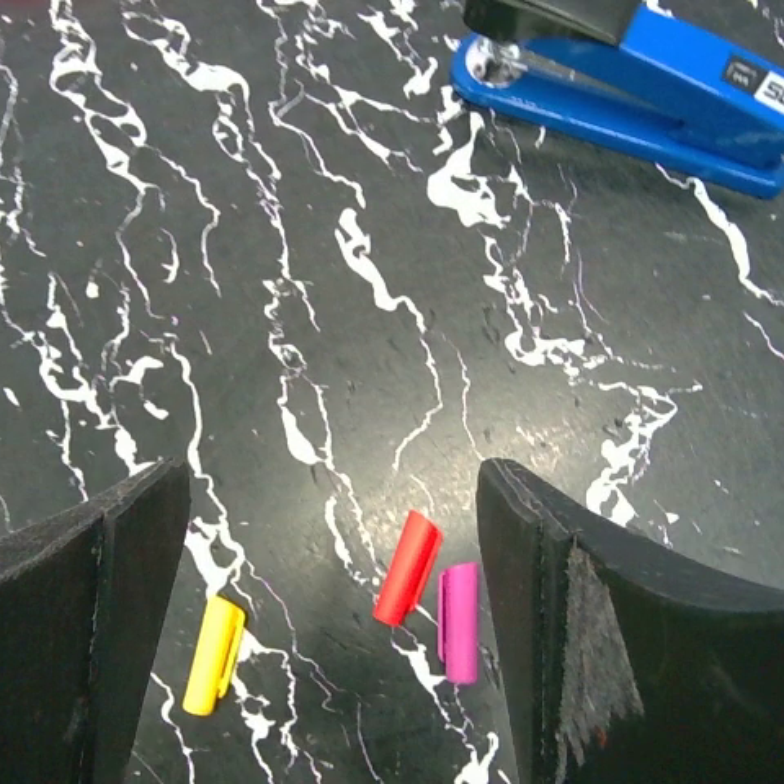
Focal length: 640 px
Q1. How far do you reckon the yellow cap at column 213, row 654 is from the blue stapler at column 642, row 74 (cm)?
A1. Close to 27.3 cm.

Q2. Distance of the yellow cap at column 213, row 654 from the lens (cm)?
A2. Its depth is about 23.8 cm.

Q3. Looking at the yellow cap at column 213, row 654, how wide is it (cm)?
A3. Somewhere near 1.7 cm.

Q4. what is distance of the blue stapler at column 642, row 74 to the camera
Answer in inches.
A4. It's roughly 9.6 in from the lens.

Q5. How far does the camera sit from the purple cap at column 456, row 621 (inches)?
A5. It's about 9.1 in away.

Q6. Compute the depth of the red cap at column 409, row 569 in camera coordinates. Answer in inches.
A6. Estimated at 9.3 in.

